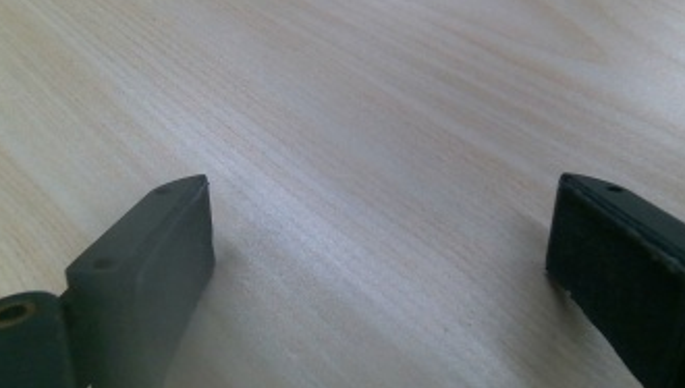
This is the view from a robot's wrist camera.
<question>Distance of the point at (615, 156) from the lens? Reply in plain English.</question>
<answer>From the viewpoint of this photo, the point at (615, 156) is 0.150m away.</answer>
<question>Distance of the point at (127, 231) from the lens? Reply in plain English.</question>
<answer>From the viewpoint of this photo, the point at (127, 231) is 0.077m away.</answer>
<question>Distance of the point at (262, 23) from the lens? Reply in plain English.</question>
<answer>From the viewpoint of this photo, the point at (262, 23) is 0.184m away.</answer>
